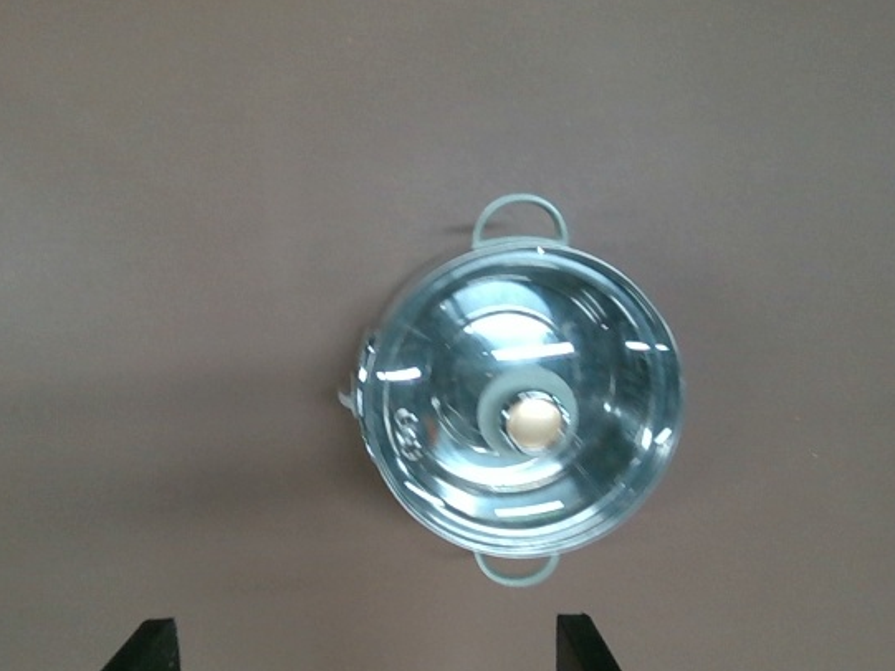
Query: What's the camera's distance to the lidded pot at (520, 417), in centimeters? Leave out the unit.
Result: 43.1
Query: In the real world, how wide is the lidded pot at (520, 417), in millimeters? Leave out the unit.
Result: 241
